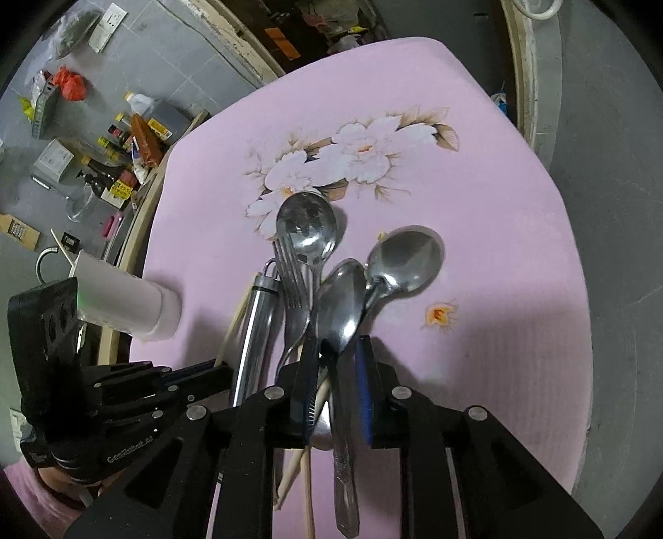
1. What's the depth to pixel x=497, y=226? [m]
0.110 m
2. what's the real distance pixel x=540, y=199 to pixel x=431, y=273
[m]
0.083 m
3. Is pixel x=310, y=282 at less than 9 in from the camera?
yes
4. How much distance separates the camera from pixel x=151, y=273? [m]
0.299 m
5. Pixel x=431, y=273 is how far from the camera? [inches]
4.6 in
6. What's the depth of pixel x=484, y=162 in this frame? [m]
0.124 m
